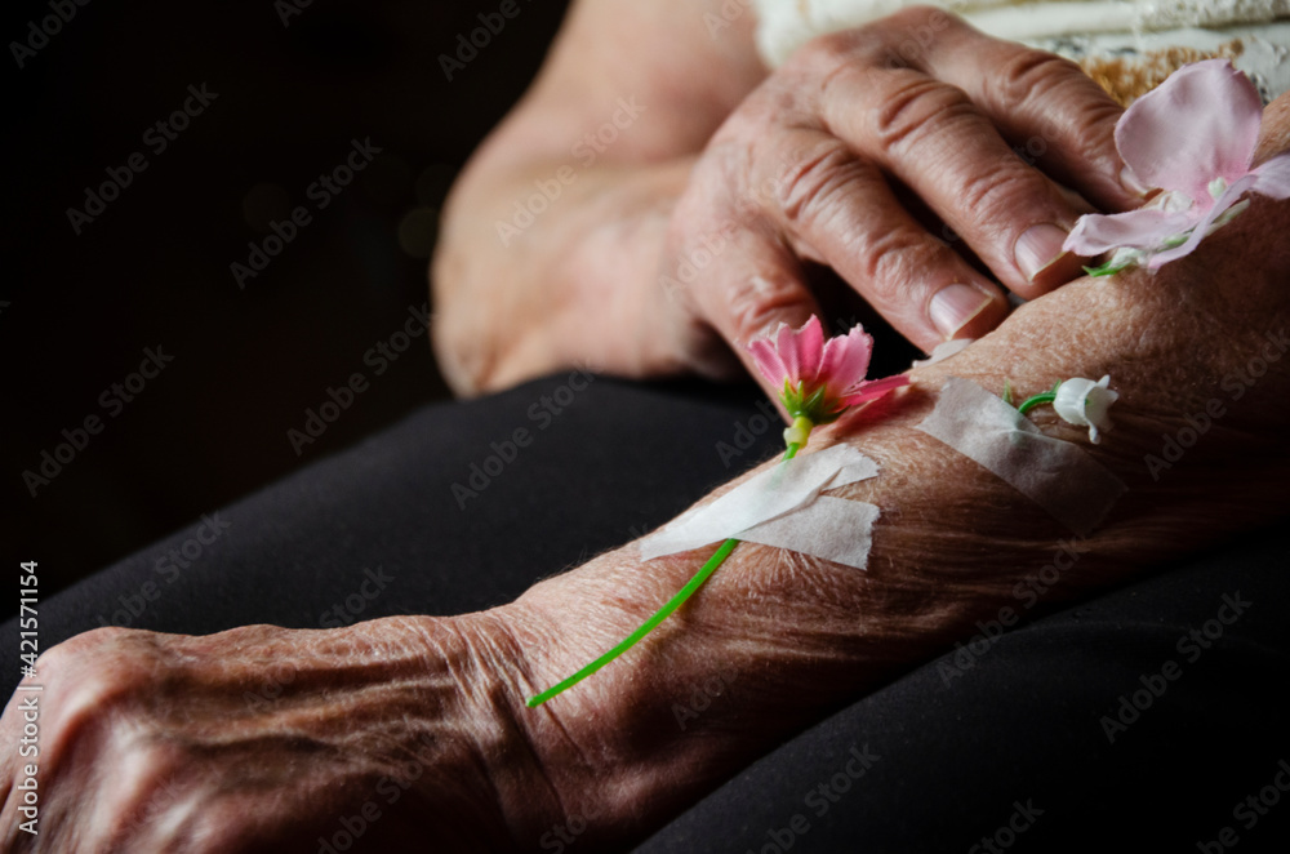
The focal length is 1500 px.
<question>Which of these is bigger in the real scene: the white medical tape at (783, 512) or the green stem at (654, 618)?</question>
<answer>green stem</answer>
<question>I need the width of the pink petal at (1192, 129). Answer in centimeters. Number only.</question>
<answer>3.6</answer>
<question>Planning a pinch grasp: is the white medical tape at (783, 512) narrower than the 4 cm finger gap? Return a boolean.</question>
<answer>True</answer>
